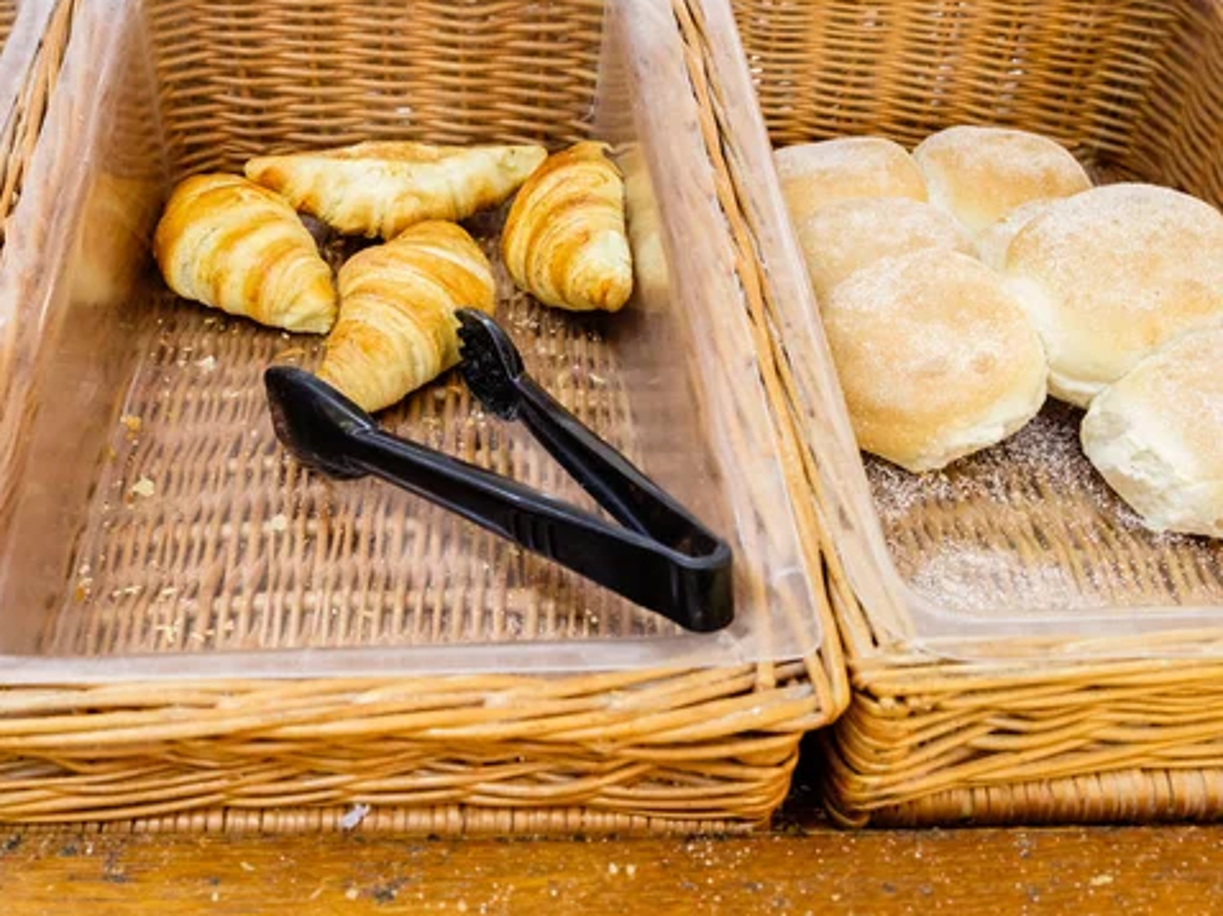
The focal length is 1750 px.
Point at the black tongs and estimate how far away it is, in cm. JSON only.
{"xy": [515, 510], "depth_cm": 70.0}
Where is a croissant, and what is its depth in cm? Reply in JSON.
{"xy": [395, 182], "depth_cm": 94.5}
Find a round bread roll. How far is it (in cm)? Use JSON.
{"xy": [932, 359], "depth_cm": 80.9}
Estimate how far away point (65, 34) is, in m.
0.915
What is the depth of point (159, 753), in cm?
64.7
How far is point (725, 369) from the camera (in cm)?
75.7
